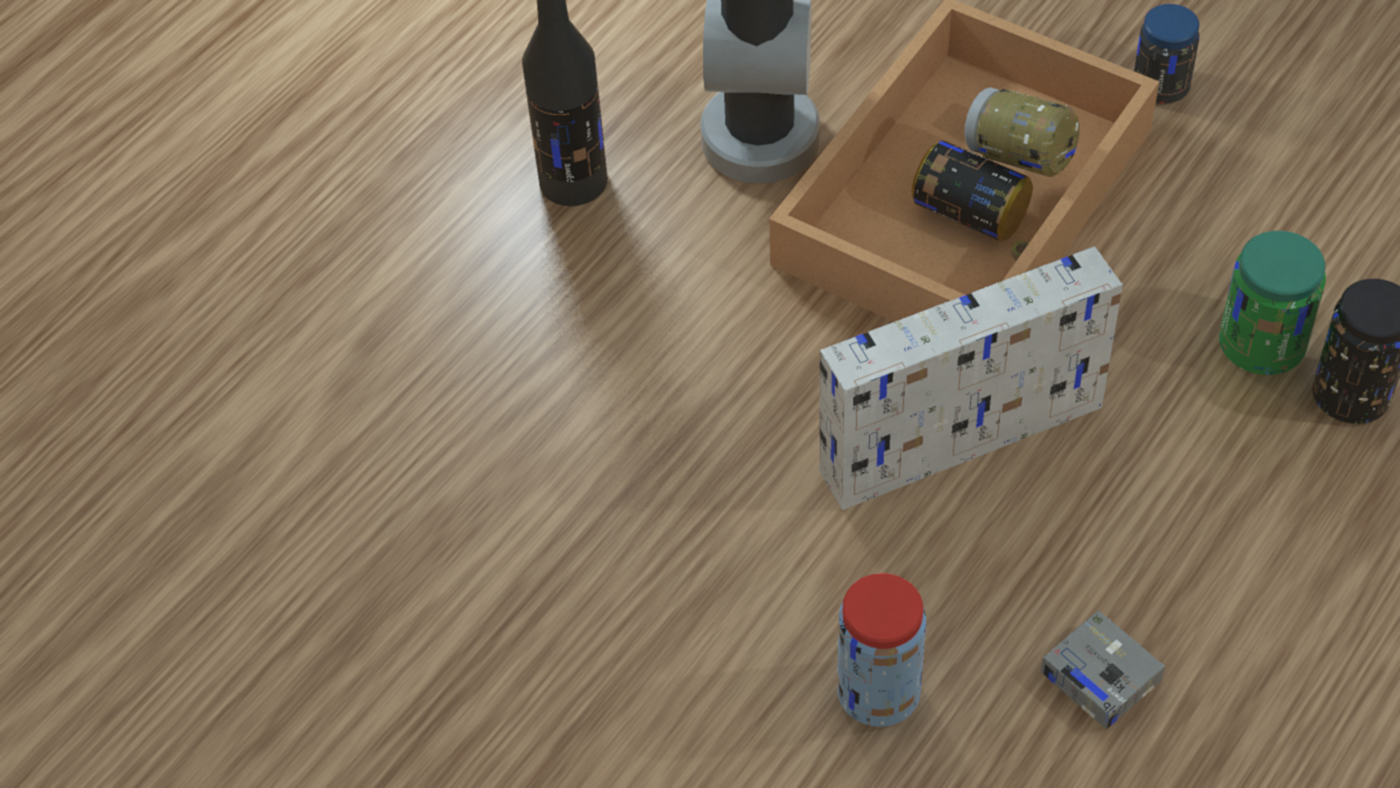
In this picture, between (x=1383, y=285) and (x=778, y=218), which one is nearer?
(x=1383, y=285)

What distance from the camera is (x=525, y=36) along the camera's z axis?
2.667 meters

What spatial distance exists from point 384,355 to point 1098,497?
745mm

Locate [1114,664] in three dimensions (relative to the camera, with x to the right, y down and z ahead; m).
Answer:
(0.380, 0.248, 2.111)

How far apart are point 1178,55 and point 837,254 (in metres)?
0.458

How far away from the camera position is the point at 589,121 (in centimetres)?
241.8

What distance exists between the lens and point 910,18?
2660 mm

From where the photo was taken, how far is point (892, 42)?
2638 millimetres

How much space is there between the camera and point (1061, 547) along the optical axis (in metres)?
2.221

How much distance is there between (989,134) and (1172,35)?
0.834 feet

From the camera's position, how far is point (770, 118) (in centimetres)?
247.2

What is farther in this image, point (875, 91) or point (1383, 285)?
point (875, 91)

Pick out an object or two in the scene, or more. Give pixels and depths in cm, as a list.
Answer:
- jar (1022, 131): 237.7 cm

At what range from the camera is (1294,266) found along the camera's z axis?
2.248 meters

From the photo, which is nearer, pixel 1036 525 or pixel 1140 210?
pixel 1036 525

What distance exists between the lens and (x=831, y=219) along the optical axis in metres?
2.478

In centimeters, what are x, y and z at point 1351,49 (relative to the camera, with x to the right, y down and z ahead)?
(73.6, -38.9, 260.3)

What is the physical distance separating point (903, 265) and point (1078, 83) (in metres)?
0.303
